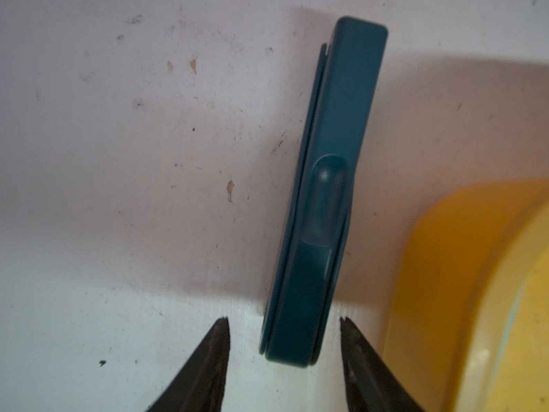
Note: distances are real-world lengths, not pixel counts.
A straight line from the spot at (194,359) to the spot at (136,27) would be 14.4cm long.
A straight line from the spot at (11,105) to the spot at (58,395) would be 15.7cm long.
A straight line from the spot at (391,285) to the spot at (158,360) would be 14.0cm long.
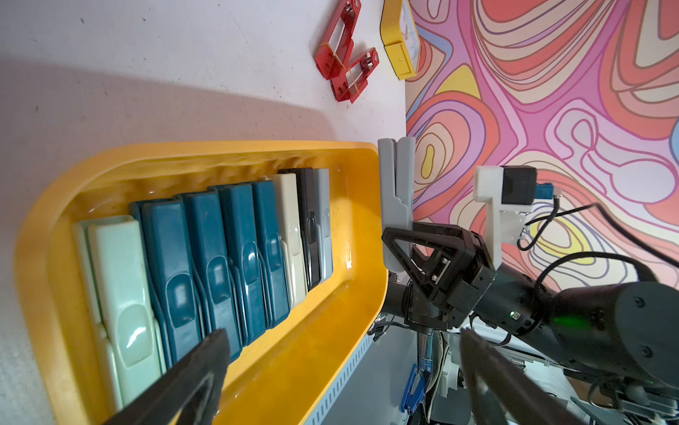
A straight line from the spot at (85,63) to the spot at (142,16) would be 5.1cm long.
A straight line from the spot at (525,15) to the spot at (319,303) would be 72.5cm long.
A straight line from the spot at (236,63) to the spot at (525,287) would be 34.6cm long.
